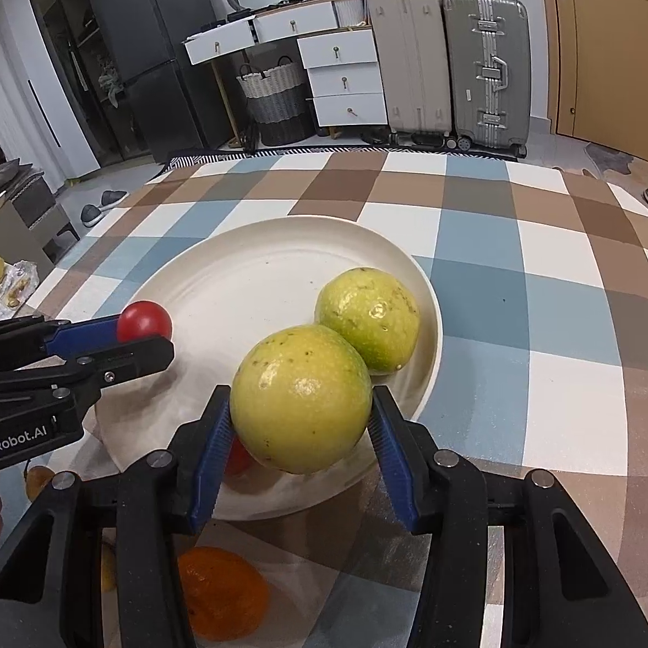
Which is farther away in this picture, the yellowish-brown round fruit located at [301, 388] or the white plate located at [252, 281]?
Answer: the white plate
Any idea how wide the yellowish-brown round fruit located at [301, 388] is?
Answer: around 4.9 cm
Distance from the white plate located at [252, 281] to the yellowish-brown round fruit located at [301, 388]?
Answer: around 18.9 cm
